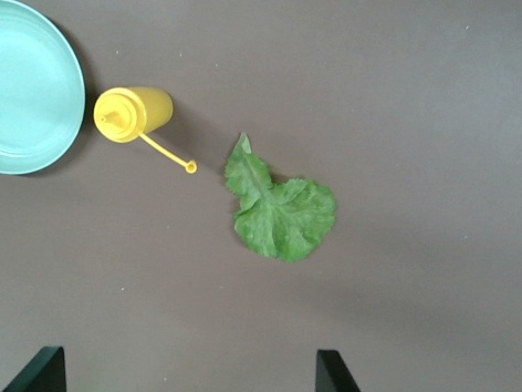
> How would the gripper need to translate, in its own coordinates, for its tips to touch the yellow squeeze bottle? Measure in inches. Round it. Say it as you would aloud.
three inches to the left, four inches up, eight inches forward
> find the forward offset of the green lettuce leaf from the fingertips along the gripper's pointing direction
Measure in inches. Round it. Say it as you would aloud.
fourteen inches
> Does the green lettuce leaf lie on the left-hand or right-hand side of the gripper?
right
